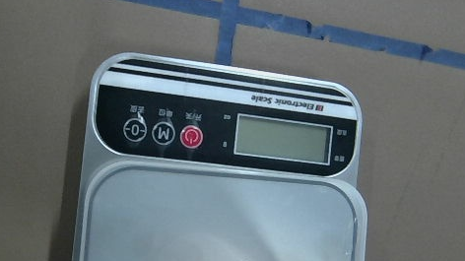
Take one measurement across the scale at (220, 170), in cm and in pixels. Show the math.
Actual span ≈ 14.7 cm
Opposite edges: (77, 223), (362, 254)
Span in pixels = √((362 − 77)² + (254 − 223)²) = 287 px
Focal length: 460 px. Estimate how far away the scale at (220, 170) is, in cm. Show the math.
Depth = focal length × actual span / span in pixels = 460 × 14.7 / 287 = 23.6 cm
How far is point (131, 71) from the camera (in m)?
0.23
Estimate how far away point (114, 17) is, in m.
0.25
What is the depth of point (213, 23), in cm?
25.9
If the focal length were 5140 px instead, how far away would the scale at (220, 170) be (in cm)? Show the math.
Depth = focal length × actual span / span in pixels = 5140 × 14.7 / 287 = 263.3 cm
